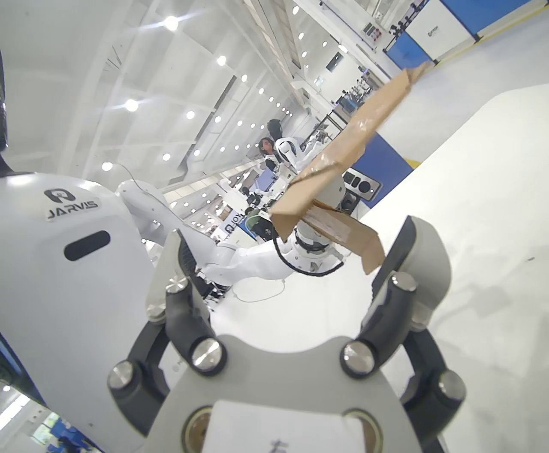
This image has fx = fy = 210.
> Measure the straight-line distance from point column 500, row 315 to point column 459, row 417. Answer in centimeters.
About 13.2 centimeters apart.
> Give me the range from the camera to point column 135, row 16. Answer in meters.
Approximately 2.803 meters.
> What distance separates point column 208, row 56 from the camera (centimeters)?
That's 431.0 centimeters.
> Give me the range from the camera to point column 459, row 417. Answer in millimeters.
Around 206 millimeters.
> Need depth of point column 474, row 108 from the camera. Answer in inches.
76.5 inches, roughly.
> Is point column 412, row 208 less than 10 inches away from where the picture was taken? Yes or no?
No.
